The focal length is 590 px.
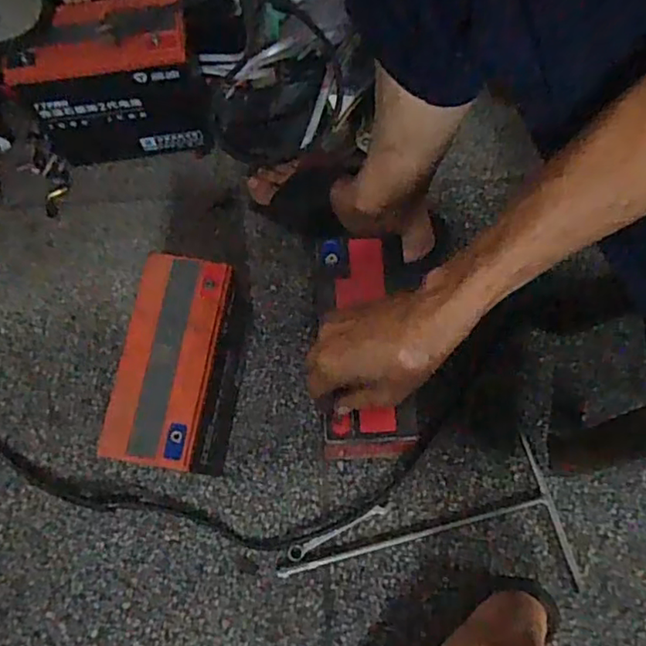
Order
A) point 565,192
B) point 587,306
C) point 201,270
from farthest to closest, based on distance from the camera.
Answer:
1. point 587,306
2. point 201,270
3. point 565,192

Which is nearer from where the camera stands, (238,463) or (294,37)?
(238,463)

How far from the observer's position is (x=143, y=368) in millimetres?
496

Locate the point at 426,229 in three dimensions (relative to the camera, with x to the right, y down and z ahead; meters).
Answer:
(0.109, -0.099, 0.627)

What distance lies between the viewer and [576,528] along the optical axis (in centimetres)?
62.1

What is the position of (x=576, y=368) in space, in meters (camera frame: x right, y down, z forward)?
(0.285, 0.052, 0.670)

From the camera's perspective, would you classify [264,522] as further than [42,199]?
No

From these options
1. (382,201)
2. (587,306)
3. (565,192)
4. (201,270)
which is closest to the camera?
(565,192)

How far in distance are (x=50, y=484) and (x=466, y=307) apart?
495 mm

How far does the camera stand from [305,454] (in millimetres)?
638

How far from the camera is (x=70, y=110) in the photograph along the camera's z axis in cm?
65.1

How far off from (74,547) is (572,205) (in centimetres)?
57.2

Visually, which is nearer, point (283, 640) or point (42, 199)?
point (283, 640)

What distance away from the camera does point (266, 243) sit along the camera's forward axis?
2.319 ft

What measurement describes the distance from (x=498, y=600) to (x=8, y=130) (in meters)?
0.77

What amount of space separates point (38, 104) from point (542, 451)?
2.180 feet

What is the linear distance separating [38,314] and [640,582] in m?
0.72

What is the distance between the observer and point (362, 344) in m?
0.40

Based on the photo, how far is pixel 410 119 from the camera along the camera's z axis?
47.0 centimetres

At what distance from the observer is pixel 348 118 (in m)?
0.74

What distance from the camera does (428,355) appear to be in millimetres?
391

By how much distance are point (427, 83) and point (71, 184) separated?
482mm

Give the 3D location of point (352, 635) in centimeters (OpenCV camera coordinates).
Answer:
(3.0, 31.2, 58.3)
